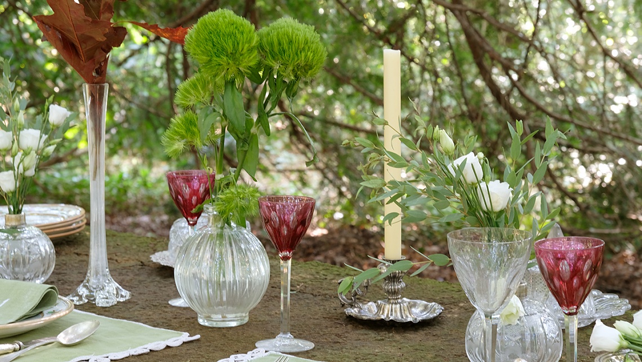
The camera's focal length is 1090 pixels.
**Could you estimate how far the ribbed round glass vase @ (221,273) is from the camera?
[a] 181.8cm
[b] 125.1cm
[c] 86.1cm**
[b]

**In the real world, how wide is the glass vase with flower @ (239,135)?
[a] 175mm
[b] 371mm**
[a]

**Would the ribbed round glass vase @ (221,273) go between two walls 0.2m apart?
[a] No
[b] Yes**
[b]

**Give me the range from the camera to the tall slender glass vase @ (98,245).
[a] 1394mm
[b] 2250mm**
[a]

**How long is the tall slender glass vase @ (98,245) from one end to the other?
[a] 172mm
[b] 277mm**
[b]

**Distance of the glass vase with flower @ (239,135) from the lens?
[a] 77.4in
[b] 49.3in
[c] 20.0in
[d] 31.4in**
[b]

